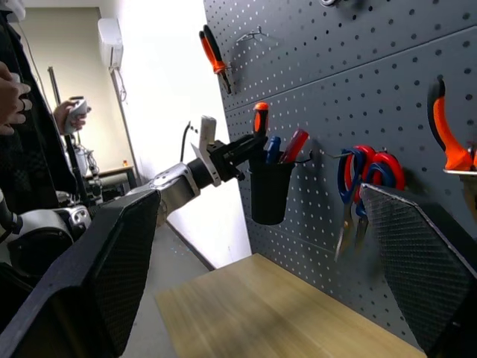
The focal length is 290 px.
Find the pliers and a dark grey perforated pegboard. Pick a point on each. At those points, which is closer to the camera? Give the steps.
Pliers: pixel (209, 44), depth ≈ 67.0 cm
Dark grey perforated pegboard: pixel (345, 72), depth ≈ 38.6 cm
Compare the depths: 38.6 < 67.0
Answer: dark grey perforated pegboard
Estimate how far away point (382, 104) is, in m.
0.348
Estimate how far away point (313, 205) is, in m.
0.522
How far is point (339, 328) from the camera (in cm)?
47.0
